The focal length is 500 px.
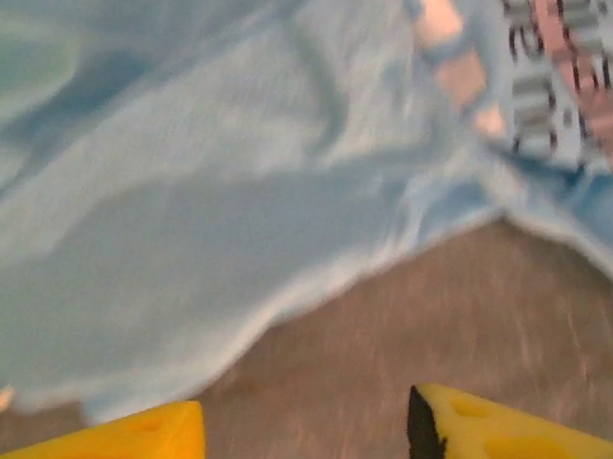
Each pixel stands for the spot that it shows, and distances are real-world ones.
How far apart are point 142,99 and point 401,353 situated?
130mm

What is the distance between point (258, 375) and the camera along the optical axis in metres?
0.19

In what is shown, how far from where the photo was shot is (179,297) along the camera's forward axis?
161 millimetres

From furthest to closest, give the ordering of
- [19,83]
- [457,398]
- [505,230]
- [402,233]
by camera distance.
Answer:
[505,230]
[402,233]
[19,83]
[457,398]

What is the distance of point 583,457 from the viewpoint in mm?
65

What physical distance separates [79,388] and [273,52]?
12.0 cm

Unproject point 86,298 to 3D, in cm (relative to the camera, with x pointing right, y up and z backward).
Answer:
(-7.0, -2.2, -15.7)

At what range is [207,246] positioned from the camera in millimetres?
162

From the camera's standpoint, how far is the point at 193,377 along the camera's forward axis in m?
0.17

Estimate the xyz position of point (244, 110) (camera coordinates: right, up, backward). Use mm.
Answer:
(-19, 36, -149)

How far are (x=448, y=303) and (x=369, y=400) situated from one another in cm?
4.8

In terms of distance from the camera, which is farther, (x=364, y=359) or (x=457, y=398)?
(x=364, y=359)

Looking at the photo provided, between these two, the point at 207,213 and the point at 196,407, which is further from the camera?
the point at 207,213

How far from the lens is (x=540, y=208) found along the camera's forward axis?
0.17m

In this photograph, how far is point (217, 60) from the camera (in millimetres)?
141

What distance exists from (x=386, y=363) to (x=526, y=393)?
5.8cm

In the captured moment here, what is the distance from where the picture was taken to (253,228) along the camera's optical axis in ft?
0.54

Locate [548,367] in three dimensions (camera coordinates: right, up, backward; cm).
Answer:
(9.6, -5.5, -19.9)

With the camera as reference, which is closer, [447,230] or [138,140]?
[138,140]

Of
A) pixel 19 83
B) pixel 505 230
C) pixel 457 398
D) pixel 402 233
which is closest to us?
pixel 457 398

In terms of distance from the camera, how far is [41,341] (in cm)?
15.7

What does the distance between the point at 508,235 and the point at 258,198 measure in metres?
0.10

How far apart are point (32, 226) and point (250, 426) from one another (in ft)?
0.35
